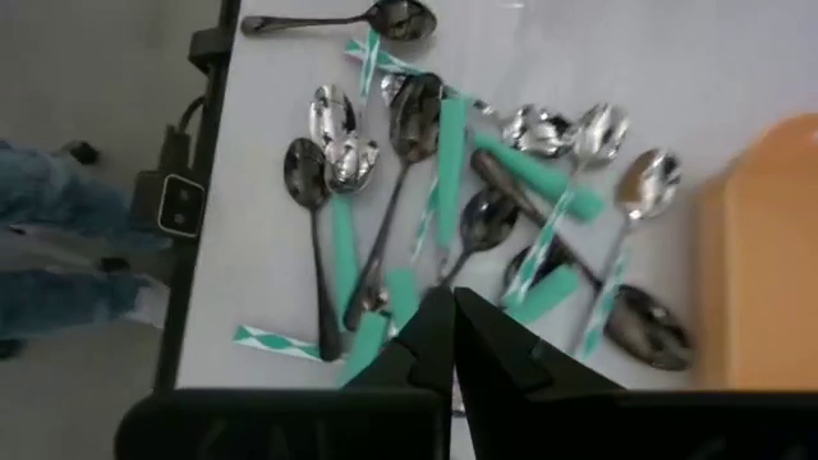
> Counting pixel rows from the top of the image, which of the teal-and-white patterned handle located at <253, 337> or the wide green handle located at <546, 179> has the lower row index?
the wide green handle
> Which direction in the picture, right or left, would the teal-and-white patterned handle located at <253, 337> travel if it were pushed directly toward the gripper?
right
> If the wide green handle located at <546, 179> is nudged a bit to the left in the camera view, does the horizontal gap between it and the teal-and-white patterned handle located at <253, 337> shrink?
yes
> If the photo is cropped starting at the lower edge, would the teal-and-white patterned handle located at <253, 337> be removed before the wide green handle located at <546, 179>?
yes
